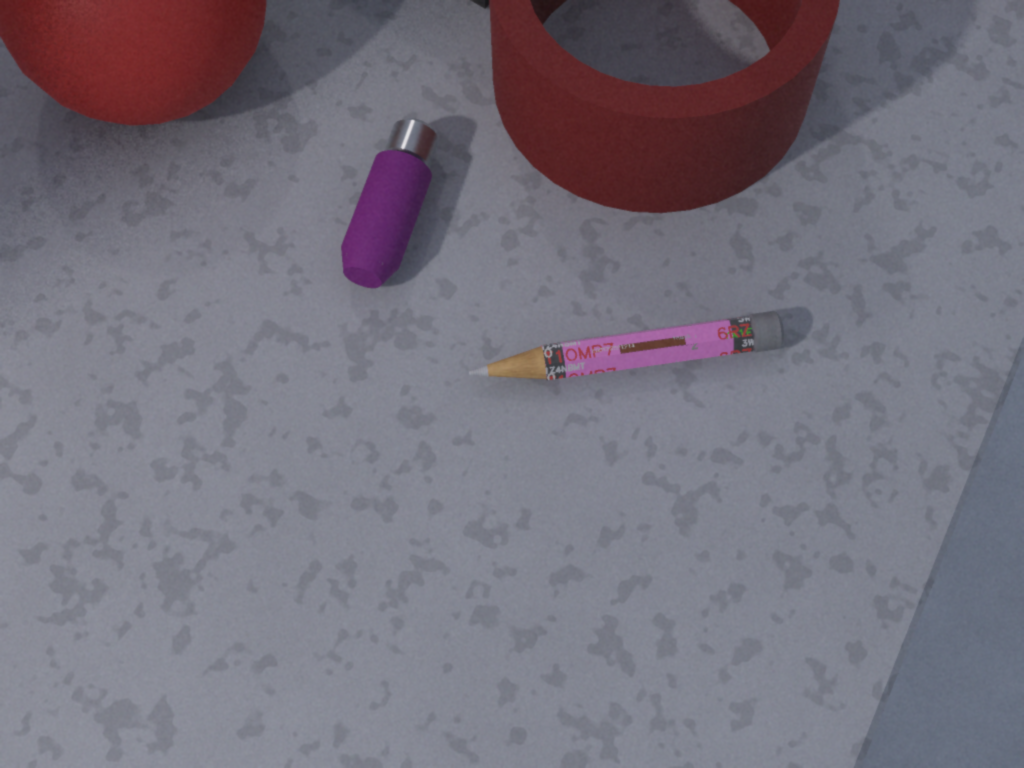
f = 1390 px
Can you tell if the plug at pixel (389, 204) is more than 200 mm away from the camera?
Answer:
Yes.
So which is further, the surface at (695, 52) or the surface at (116, 641)?
Answer:
The surface at (695, 52).
what is distance of the pencil at pixel (642, 348) to the camera
Answer:
374 mm.
